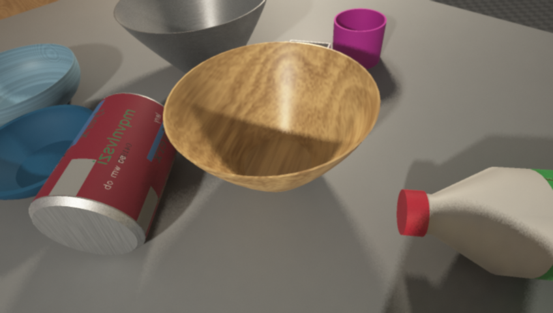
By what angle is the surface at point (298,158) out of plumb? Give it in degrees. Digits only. 90
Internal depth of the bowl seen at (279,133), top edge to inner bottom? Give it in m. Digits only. 0.076
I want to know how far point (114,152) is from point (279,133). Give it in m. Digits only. 0.146
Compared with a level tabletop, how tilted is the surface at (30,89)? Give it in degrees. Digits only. 1
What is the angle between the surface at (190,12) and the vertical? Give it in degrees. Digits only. 32
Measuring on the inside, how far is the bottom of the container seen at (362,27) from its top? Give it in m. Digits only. 0.046
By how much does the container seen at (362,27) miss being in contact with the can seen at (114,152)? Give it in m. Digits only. 0.208
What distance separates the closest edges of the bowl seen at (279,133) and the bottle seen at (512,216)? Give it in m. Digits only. 0.041
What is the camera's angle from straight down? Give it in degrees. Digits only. 43
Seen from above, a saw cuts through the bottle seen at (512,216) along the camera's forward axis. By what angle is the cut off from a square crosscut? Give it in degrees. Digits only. 9
